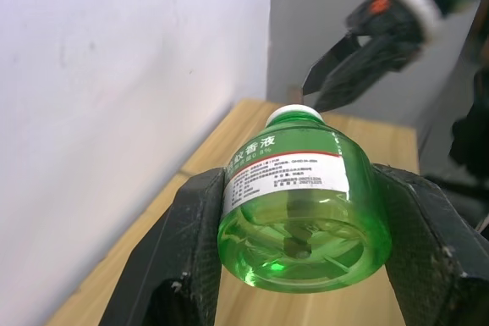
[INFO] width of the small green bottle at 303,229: 0.038 meters.
